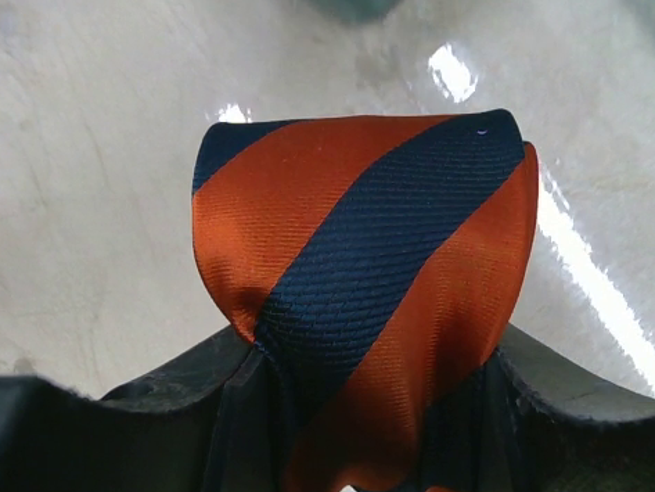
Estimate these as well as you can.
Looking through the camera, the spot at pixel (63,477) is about 3.2 cm away.
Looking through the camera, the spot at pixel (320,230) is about 8.9 cm away.
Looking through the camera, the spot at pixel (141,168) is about 30.3 cm away.
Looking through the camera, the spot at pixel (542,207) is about 24.3 cm away.
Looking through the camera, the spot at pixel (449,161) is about 9.2 cm away.
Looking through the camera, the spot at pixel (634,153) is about 22.9 cm away.
